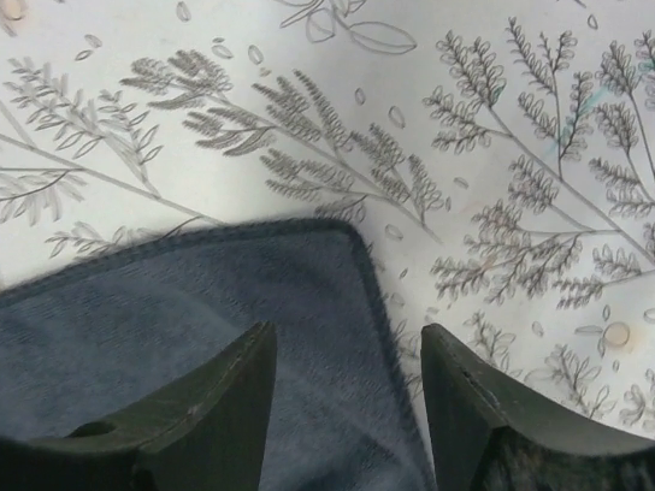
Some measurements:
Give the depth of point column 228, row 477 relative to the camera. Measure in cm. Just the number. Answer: 9.0
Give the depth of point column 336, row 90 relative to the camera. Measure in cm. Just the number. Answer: 16.5
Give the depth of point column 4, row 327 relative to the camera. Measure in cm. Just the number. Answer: 19.2
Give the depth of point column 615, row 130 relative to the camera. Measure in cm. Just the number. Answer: 16.1
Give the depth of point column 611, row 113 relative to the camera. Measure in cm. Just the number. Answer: 16.0
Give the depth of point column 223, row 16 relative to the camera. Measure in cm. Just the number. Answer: 16.3
